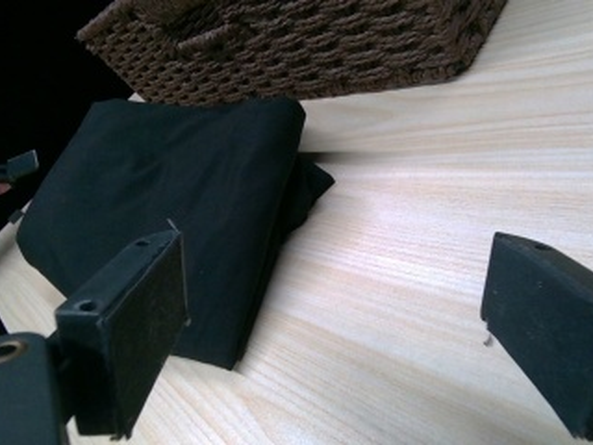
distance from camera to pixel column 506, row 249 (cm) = 8.6
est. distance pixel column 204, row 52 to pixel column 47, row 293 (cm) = 24.8
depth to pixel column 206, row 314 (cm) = 18.2
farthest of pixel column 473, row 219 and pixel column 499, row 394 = pixel column 473, row 219
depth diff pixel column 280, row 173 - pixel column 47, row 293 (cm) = -15.2
